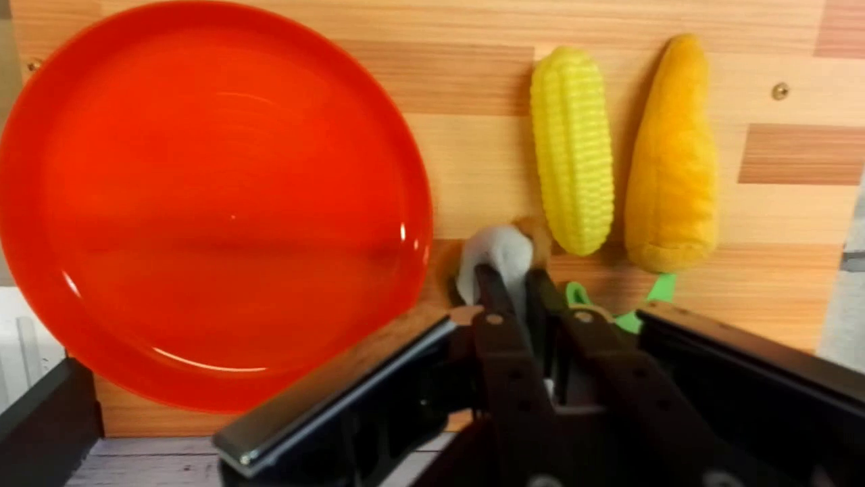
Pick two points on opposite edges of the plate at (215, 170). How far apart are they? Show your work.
True span ≈ 18.4 cm
Opposite edges: (28, 304), (382, 88)
Apparent span = √((382 − 28)² + (304 − 88)²) = 415 px
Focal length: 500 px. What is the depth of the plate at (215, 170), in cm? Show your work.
Distance = focal length × true span / apparent span = 500 × 18.4 / 415 = 22.2 cm
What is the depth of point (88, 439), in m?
0.25
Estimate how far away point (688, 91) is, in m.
0.21
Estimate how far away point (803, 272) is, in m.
0.27
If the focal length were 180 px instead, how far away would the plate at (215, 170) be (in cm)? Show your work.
Distance = focal length × true span / apparent span = 180 × 18.4 / 415 = 8.0 cm
